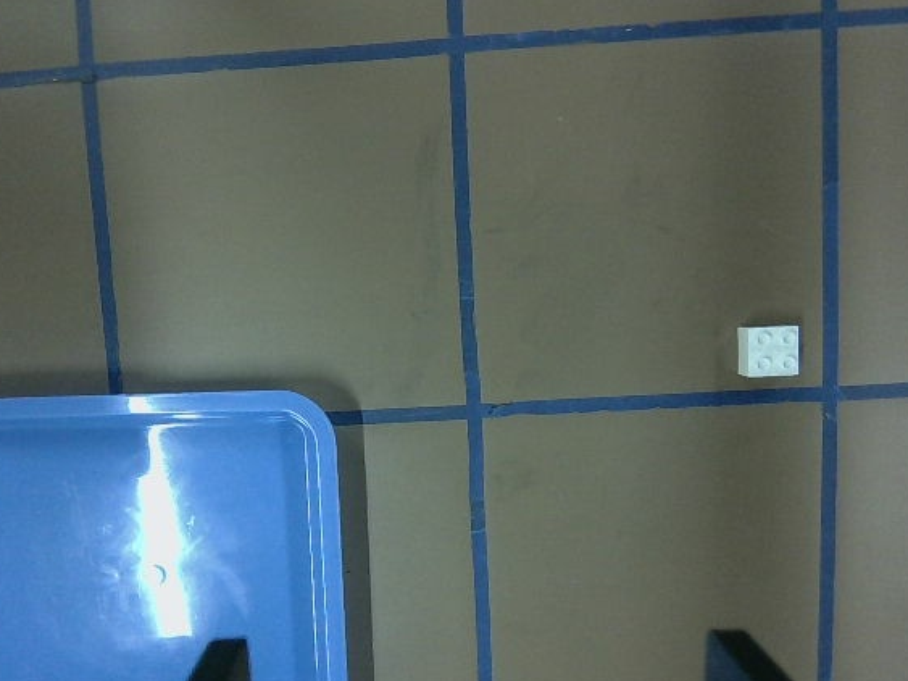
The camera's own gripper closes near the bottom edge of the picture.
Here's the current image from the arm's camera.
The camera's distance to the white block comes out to 47.9 centimeters.
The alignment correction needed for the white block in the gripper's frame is 21.0 centimeters right and 4.2 centimeters up.
